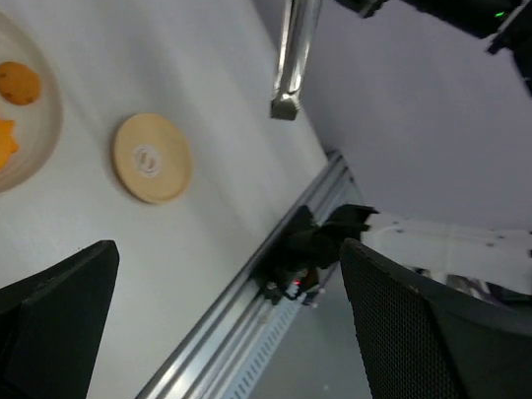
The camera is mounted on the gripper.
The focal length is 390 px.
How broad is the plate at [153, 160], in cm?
11.3
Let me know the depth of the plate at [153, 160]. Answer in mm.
481
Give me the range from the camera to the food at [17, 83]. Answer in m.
0.378
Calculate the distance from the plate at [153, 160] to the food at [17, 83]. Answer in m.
0.169
